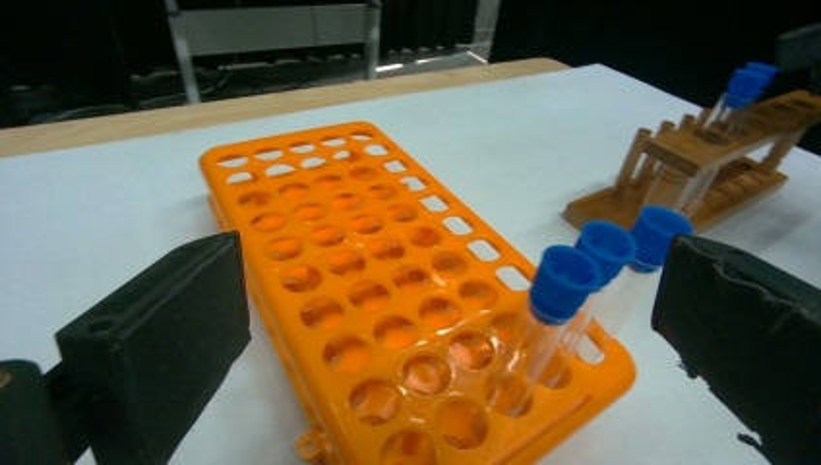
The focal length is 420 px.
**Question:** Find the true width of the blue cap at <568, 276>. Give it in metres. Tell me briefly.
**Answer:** About 0.014 m across.

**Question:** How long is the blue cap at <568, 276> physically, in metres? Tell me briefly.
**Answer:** Roughly 0.023 m at its longest.

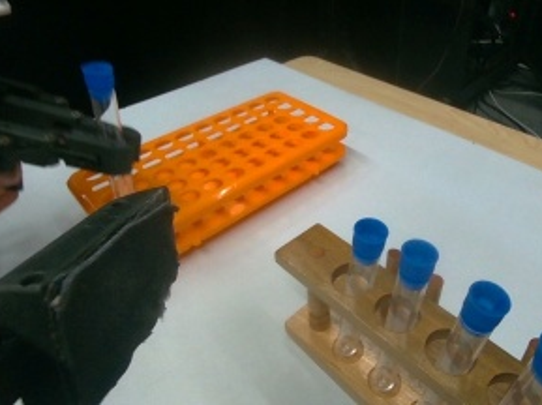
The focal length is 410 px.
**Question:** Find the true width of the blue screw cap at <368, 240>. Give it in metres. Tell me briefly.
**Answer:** About 0.015 m across.

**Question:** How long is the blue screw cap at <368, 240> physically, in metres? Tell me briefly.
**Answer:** Roughly 0.021 m at its longest.

